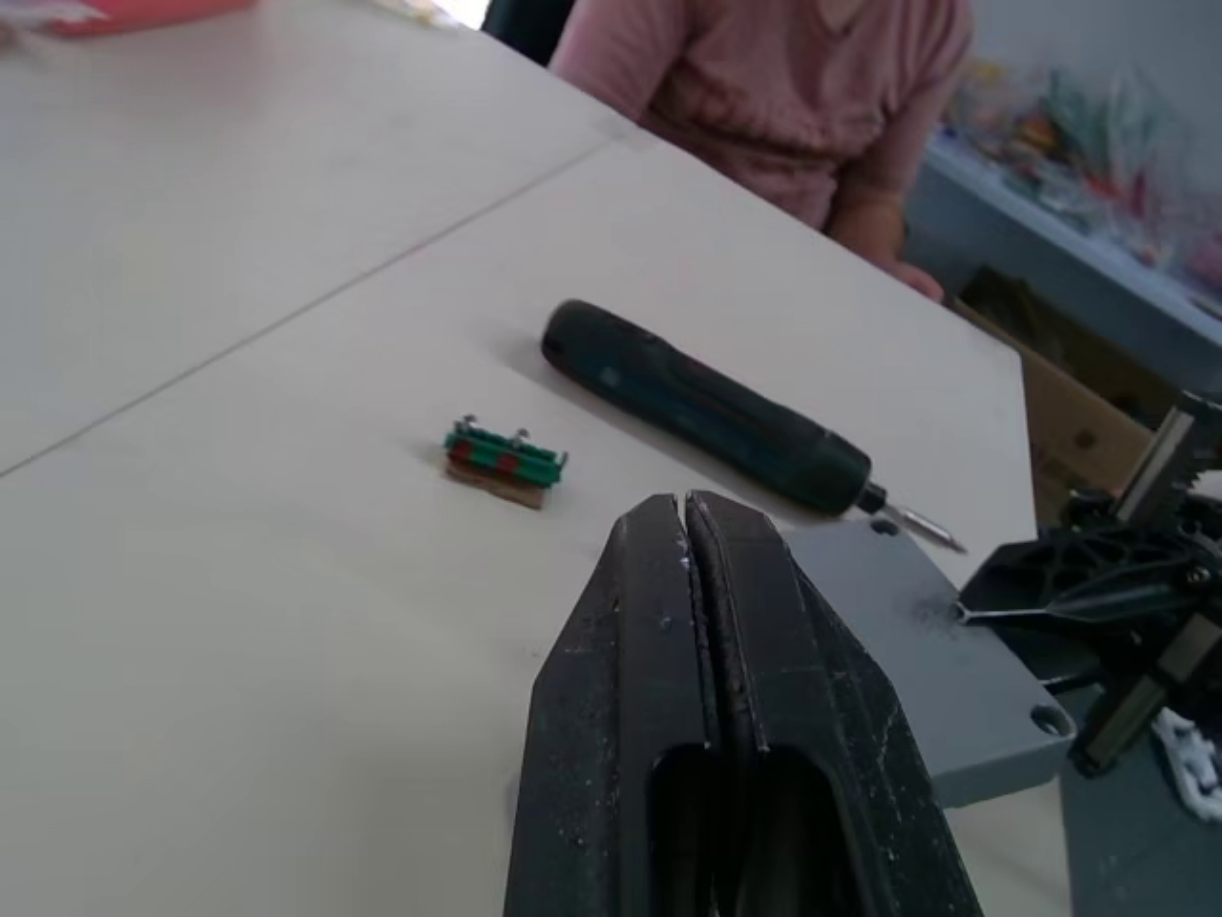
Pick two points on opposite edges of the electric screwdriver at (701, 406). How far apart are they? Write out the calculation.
Real span ≈ 25.1 cm
Endpoints: (549, 324), (961, 546)
Span in pixels = sqrt((961 - 549)^2 + (546 - 324)^2) = 468 px
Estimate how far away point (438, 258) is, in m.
0.397
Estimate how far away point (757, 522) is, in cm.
8.1
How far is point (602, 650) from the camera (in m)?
0.067
